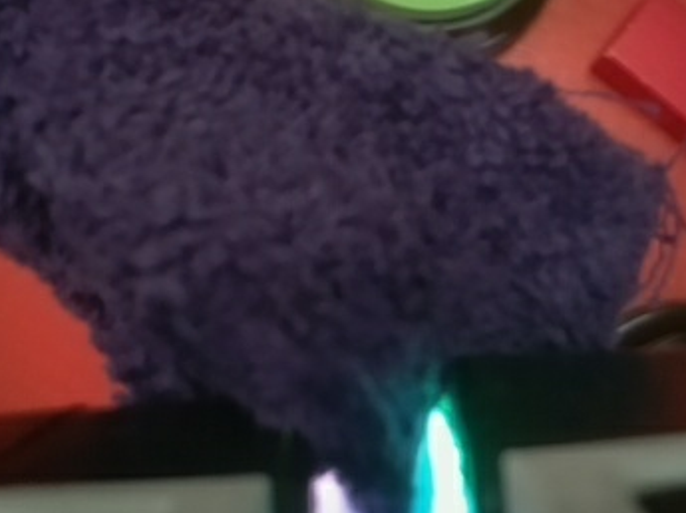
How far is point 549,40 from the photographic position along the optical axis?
0.691 ft

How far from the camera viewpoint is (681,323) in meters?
0.20

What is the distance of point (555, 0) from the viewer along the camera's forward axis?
21.0cm

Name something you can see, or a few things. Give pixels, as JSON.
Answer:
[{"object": "fabric", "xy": [213, 154]}]

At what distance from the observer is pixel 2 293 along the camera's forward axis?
0.23 meters

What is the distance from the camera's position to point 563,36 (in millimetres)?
210
